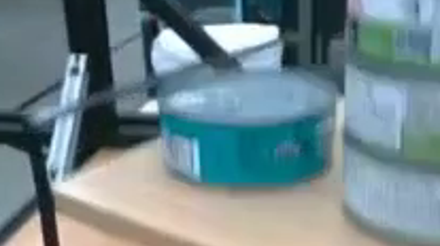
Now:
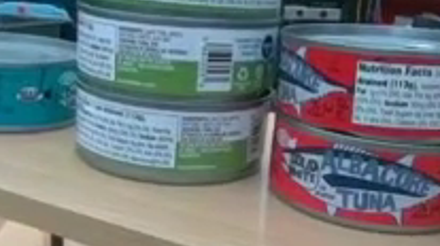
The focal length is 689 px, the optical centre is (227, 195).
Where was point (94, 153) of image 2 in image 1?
[370, 220]
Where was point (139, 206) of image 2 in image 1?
out of view
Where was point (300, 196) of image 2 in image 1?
out of view
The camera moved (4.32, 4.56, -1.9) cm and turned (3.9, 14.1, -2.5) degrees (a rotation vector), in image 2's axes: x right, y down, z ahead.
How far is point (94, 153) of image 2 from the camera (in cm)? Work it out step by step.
Match in image 1: (370, 220)
Lens distortion: small
With the camera's turn undone = (370, 220) rotated by (-3.9, -14.1, 2.5) degrees = (196, 269)
Shift in y = 269 - 153 = 116 px
Pixels from centre = 269 - 195 = 74 px
Depth = (focal length · move down - pixels from centre · move ahead) / shift = (689 · 4.56 - 74 · (-1.9)) / 116 = (3141.84 - (-140.6)) / 116 = 3282.44 / 116 = 28.3 cm
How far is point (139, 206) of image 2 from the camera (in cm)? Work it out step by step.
Match in image 1: out of view, so can't triangulate
Depth by eye ≈ 24.8 cm
